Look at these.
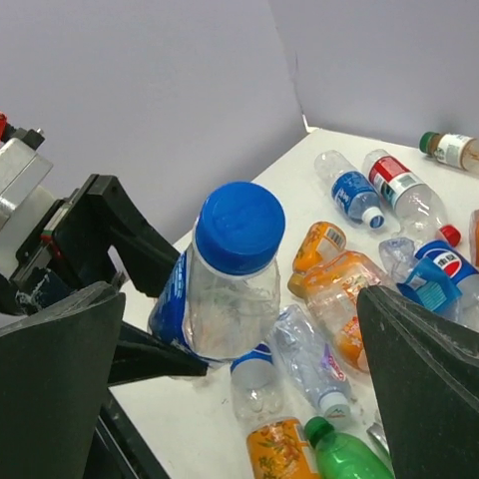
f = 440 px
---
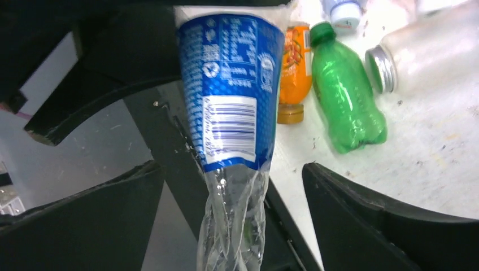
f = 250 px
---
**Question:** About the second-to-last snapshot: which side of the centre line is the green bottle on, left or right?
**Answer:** right

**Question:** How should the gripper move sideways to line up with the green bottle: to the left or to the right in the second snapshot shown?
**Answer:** right

